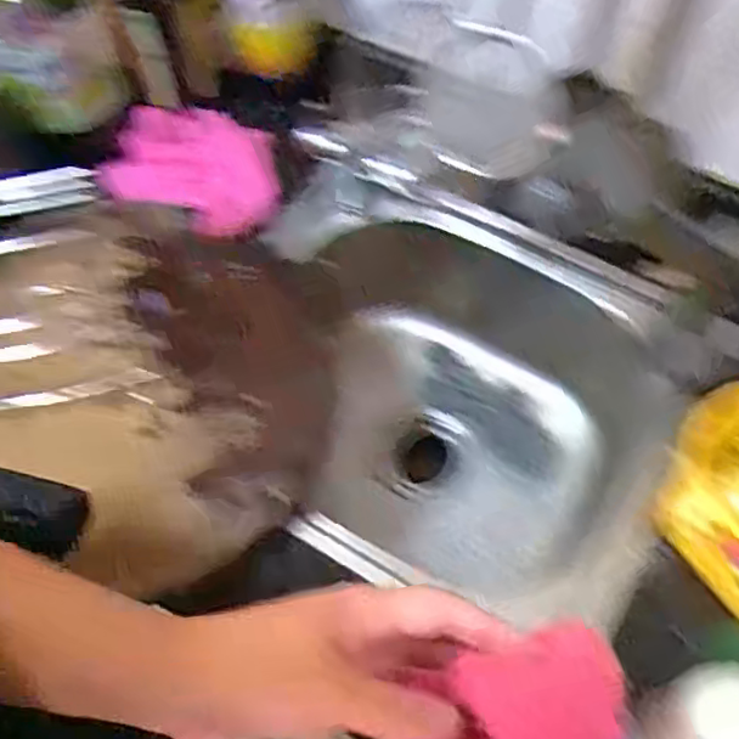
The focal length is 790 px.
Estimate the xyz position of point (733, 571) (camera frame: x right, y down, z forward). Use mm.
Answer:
(257, 143, 554)

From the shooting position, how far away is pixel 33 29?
0.659 metres

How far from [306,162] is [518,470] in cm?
39.0

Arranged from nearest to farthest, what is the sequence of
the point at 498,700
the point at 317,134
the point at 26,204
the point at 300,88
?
the point at 498,700, the point at 26,204, the point at 317,134, the point at 300,88

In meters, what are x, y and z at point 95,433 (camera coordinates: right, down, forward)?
(-0.203, 0.047, 0.583)

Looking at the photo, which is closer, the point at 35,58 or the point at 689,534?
the point at 689,534

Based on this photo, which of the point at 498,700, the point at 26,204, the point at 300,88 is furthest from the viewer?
the point at 300,88

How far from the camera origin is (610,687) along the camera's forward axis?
30.5 centimetres

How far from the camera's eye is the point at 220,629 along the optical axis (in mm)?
315

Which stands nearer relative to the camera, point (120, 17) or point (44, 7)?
point (44, 7)

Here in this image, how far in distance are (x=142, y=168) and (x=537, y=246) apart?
1.314ft

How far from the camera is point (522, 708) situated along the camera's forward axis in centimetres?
30.0

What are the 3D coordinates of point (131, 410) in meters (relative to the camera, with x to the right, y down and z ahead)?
(-0.183, 0.031, 0.606)

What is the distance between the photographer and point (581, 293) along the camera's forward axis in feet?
2.547

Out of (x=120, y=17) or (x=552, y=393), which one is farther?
(x=552, y=393)

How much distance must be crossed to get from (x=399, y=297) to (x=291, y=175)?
0.177m

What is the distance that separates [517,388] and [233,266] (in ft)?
1.137

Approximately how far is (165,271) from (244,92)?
27.6 cm

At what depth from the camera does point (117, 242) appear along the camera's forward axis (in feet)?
2.248

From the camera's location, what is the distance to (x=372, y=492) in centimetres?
83.8

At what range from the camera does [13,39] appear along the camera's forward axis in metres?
0.660

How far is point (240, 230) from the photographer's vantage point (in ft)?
2.431

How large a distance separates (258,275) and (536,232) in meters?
0.269
